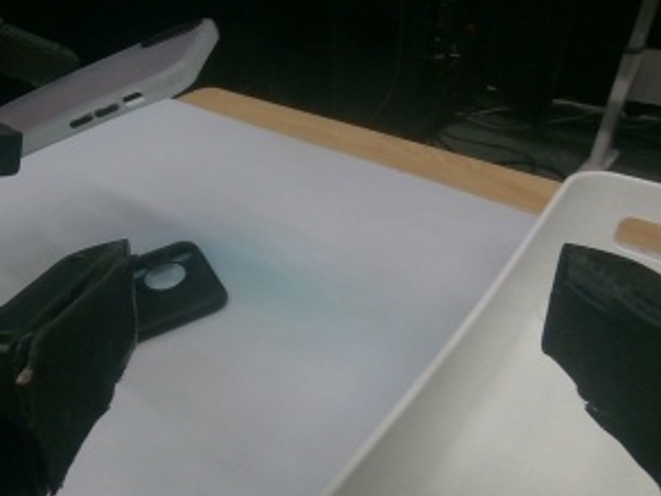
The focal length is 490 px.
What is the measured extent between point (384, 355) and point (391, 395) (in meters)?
0.03

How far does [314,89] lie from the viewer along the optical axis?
1584 mm

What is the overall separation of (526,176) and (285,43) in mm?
1209

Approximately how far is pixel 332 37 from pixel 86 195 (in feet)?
3.91

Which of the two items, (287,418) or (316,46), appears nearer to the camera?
(287,418)

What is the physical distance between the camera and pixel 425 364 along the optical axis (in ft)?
0.97

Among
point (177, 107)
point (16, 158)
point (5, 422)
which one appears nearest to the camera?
point (5, 422)

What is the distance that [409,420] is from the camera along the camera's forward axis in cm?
17.1

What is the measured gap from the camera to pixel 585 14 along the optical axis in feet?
5.43

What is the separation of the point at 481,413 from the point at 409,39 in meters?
1.42

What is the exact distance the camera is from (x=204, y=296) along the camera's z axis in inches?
12.84

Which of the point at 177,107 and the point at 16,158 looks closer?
the point at 16,158

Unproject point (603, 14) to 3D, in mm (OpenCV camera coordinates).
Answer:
(877, -755, 1639)

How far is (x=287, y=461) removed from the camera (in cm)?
24.8

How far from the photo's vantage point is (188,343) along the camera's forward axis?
0.31 m

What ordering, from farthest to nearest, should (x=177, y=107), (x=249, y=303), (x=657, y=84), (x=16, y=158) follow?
1. (x=657, y=84)
2. (x=177, y=107)
3. (x=249, y=303)
4. (x=16, y=158)

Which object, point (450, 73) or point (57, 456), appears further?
point (450, 73)

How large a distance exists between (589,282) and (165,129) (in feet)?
1.80

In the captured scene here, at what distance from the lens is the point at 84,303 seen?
0.239ft

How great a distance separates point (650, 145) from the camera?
177.7 centimetres

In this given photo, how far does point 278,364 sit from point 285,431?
45 mm

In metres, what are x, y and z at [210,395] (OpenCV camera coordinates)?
(-0.069, 0.085, 0.278)

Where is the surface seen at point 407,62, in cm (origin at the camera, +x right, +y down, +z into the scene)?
(23.2, -57.2, 151.6)
